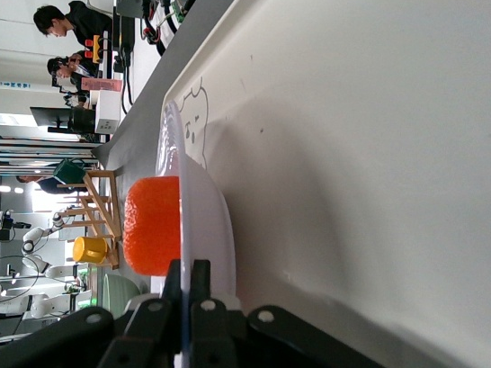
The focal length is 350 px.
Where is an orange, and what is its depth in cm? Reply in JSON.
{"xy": [152, 246], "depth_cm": 19.3}
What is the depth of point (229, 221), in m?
0.186
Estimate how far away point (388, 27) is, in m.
0.120
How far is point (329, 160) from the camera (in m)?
0.145
